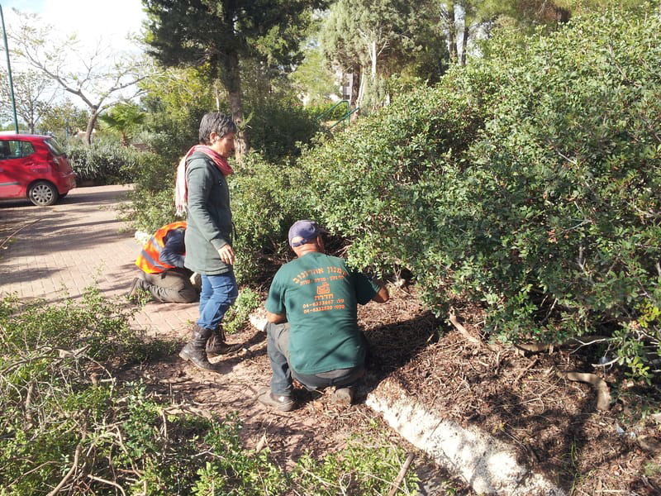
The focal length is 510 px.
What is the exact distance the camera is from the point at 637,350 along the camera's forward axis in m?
2.25

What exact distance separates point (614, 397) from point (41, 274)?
7277mm

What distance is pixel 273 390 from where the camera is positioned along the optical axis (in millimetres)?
3557

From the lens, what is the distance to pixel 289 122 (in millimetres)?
11117

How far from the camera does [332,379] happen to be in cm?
333

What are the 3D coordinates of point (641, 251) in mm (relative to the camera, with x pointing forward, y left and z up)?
(2506, -1540, -18)

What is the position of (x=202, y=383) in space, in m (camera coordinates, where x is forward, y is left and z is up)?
(4.00, 1.02, -1.07)

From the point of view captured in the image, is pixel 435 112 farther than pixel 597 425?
Yes

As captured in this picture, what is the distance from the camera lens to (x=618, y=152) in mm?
2762

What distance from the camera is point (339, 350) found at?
3314mm

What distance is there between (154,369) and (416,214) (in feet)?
8.25

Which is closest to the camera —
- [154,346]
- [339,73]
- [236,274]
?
[154,346]

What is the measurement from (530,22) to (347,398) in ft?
42.2

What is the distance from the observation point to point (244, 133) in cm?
1057

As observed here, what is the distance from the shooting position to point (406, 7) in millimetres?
27375

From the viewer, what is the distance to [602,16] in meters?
4.68

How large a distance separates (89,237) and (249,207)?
5.95 meters

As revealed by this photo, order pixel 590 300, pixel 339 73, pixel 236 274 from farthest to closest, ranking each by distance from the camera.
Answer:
1. pixel 339 73
2. pixel 236 274
3. pixel 590 300

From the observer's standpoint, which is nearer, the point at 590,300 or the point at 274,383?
the point at 590,300

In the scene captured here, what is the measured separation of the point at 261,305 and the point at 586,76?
348cm

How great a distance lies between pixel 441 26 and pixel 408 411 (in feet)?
90.6

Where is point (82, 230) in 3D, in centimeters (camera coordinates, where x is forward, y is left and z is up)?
(1062, 521, 37)
